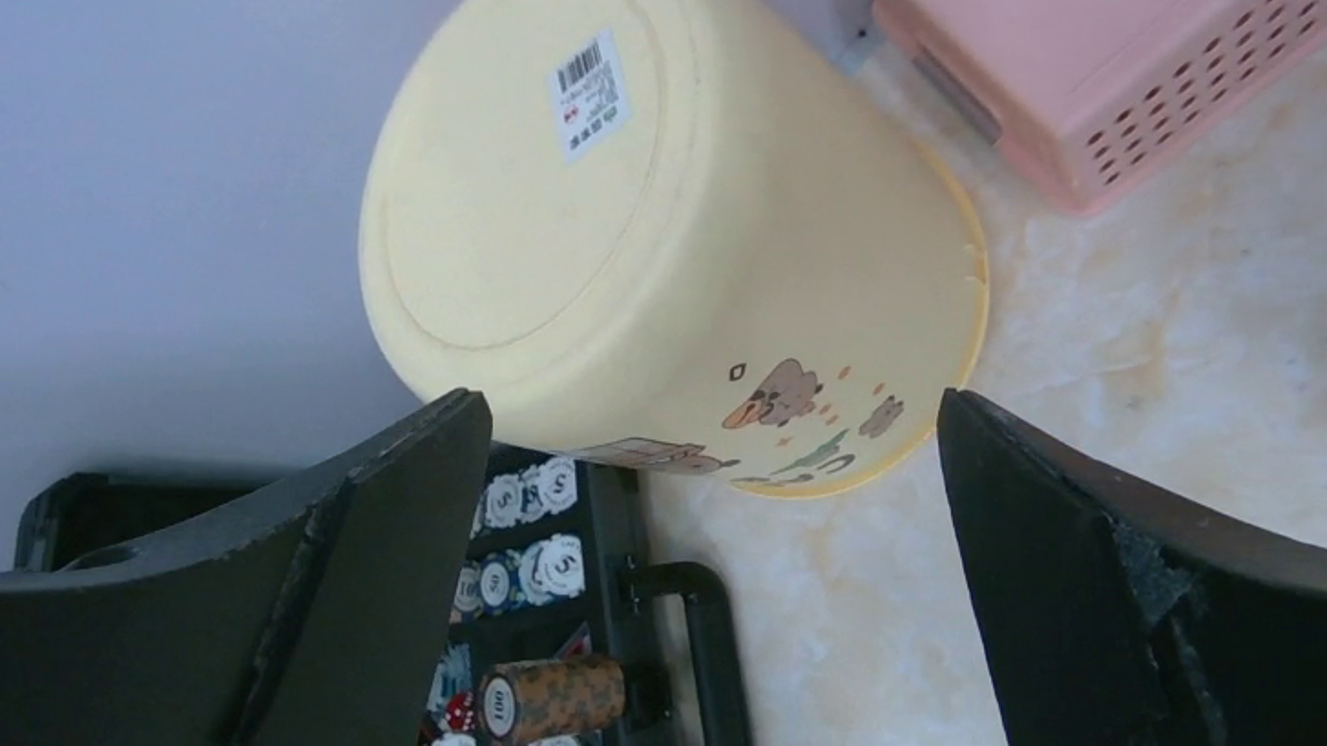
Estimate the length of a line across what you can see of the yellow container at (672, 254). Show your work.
Physical size ≈ 17.8 cm
Edge pixels: (568, 453), (790, 29)
Size in the image = √((790 − 568)² + (453 − 29)²) = 479 px
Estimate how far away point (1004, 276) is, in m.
0.431
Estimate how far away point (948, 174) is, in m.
0.444
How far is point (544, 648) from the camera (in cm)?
48.1
